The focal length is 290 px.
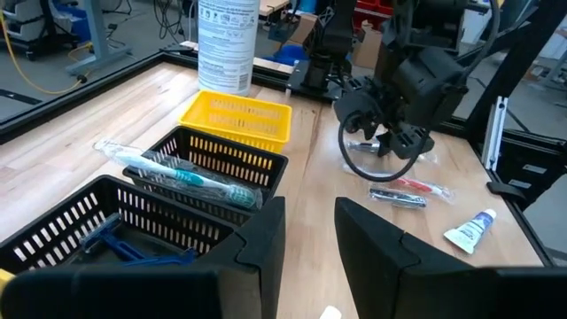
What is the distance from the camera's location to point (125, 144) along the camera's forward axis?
0.412m

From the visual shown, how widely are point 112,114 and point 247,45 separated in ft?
0.856

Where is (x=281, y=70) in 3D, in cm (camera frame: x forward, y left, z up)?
(75.0, 1.2, 24.0)

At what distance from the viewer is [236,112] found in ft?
1.578

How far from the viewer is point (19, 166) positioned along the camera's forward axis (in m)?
0.344

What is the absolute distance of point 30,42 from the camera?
2296 millimetres

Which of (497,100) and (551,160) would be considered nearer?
(497,100)

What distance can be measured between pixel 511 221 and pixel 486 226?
77mm

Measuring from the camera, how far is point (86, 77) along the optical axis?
2297 millimetres

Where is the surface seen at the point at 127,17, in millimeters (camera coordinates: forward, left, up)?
(3574, 1998, 1822)

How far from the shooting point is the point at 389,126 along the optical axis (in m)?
0.437

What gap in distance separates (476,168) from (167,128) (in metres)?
0.564

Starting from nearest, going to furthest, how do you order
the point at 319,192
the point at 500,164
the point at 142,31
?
the point at 319,192, the point at 500,164, the point at 142,31

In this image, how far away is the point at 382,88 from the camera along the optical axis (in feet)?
1.299

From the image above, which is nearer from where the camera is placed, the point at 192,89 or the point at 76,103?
the point at 76,103

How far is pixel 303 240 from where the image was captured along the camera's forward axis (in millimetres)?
333

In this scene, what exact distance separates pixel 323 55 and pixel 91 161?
18.22 inches

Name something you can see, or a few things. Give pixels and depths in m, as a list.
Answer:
- teal toothbrush (191, 177): 0.320 m
- blue razor (115, 244): 0.280 m
